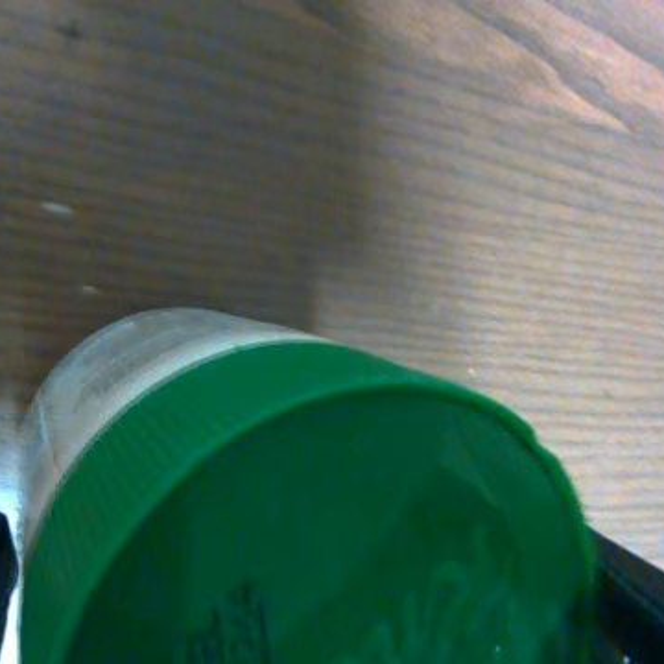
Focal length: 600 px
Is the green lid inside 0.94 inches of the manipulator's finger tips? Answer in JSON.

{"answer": false}

